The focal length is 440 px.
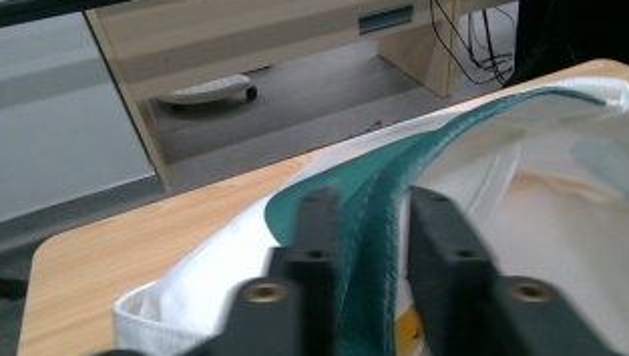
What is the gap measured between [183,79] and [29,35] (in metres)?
0.41

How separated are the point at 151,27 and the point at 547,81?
1.09m

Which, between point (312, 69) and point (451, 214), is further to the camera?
point (312, 69)

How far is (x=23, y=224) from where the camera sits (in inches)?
55.20

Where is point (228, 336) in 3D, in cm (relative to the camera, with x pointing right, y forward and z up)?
(-1.2, 6.1, -2.2)

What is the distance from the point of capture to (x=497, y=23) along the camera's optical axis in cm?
175.4

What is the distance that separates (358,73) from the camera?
207.3cm

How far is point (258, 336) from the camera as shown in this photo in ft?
0.20

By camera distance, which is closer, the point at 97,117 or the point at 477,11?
the point at 97,117

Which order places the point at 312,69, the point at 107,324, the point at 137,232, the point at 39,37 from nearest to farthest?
the point at 107,324 < the point at 137,232 < the point at 39,37 < the point at 312,69

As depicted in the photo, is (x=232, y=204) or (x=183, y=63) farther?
(x=183, y=63)

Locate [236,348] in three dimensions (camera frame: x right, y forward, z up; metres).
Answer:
(-0.011, 0.058, -0.023)

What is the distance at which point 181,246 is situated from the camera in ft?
1.42

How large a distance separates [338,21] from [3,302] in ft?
4.31

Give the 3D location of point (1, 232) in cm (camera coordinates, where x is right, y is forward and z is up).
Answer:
(-99.1, 138.7, -17.3)

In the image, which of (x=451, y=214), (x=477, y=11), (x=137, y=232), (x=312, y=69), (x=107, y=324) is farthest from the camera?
(x=312, y=69)

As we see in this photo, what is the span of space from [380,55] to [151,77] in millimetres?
1209

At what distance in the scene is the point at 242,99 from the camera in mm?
1988

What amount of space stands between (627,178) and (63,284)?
1.474 ft

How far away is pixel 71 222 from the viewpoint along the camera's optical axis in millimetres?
1428

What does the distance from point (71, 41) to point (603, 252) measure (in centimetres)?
133.7

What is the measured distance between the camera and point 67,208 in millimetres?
1435

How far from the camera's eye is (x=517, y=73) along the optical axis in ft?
4.93
